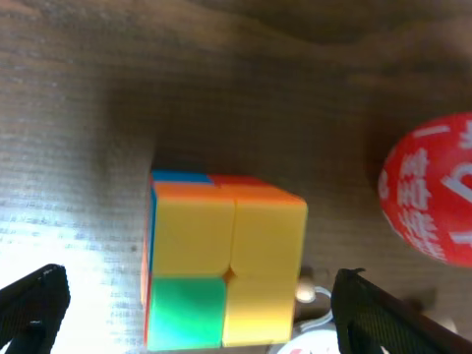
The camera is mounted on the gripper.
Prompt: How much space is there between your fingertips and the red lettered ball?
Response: 9.8 centimeters

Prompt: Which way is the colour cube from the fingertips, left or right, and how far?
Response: 0.9 centimeters to the right

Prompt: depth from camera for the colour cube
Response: 9.7 centimeters

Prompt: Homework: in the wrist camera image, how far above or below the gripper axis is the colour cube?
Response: 1.3 centimeters up

